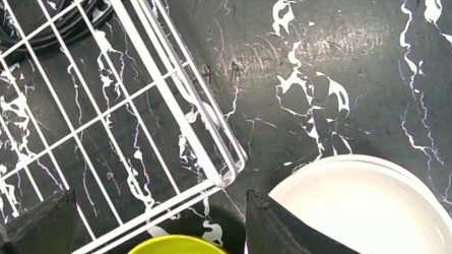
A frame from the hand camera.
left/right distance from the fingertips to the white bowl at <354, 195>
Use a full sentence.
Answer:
To line the gripper up with the white bowl at <354, 195>, it needs to move 0.107 meters right.
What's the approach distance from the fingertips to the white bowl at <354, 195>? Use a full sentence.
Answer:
The white bowl at <354, 195> lies ahead of the gripper tips, along the gripper axis, by 0.056 meters.
